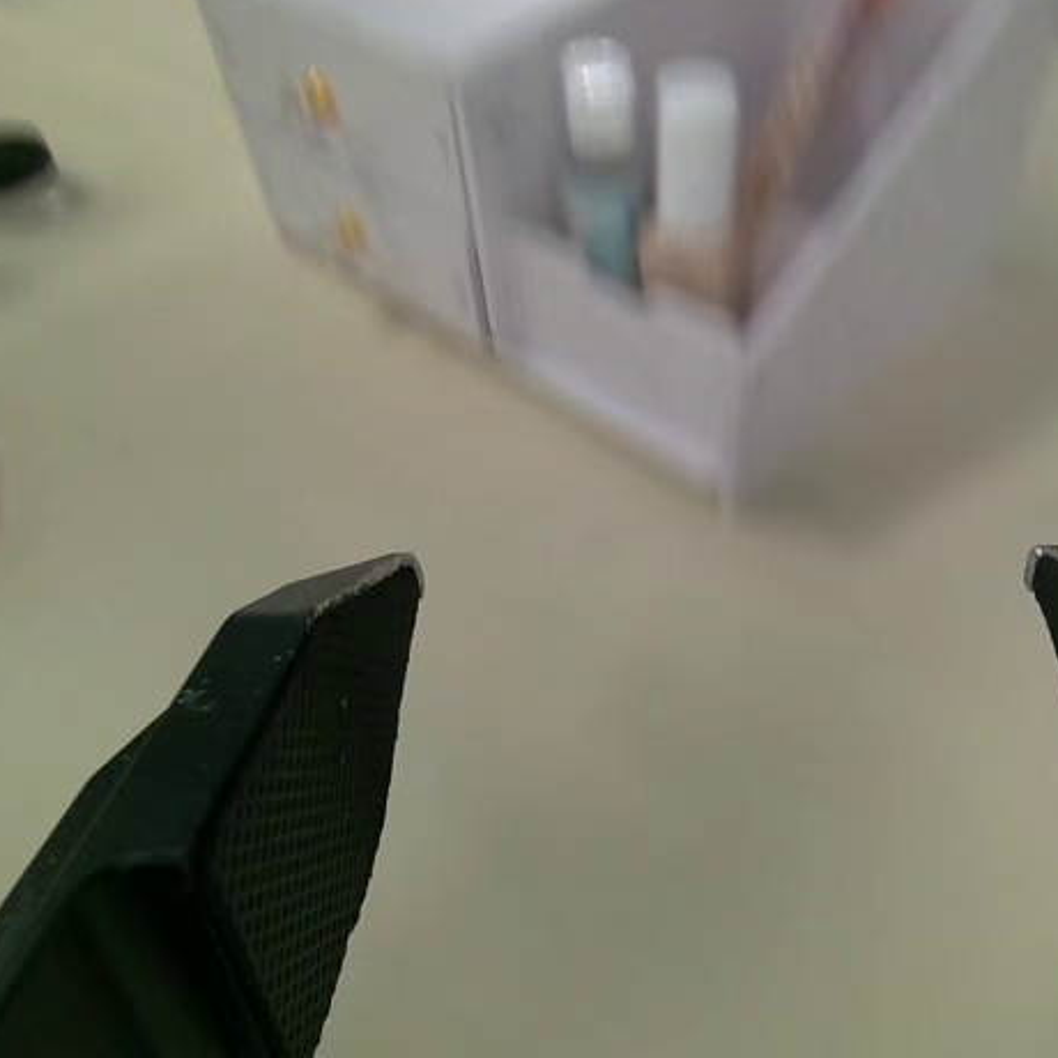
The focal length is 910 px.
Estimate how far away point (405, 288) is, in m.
0.36
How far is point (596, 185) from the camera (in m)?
0.30
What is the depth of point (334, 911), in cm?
7.4
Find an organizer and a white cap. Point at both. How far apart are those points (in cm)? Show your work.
Organizer: pixel (410, 173), depth ≈ 31.6 cm
White cap: pixel (599, 81), depth ≈ 27.4 cm
Gap in the image plane ≈ 6.9 cm
Depth gap = 31.6 - 27.4 = 4.2 cm
Total distance = √(gap in the image plane² + depth gap²) = √(6.9² + 4.2²) = 8.1 cm
